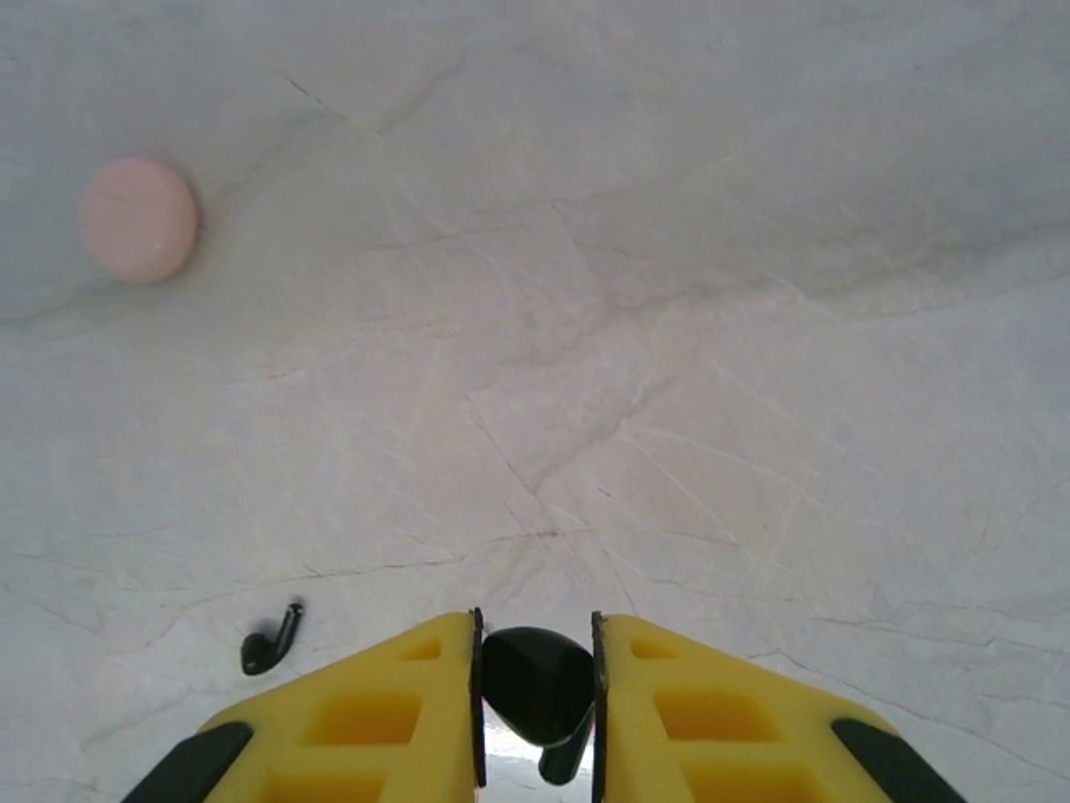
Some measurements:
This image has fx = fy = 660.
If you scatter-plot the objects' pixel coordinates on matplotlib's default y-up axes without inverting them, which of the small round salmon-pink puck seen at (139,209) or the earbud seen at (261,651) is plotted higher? the earbud
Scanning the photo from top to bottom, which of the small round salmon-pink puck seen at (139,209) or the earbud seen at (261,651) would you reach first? the small round salmon-pink puck
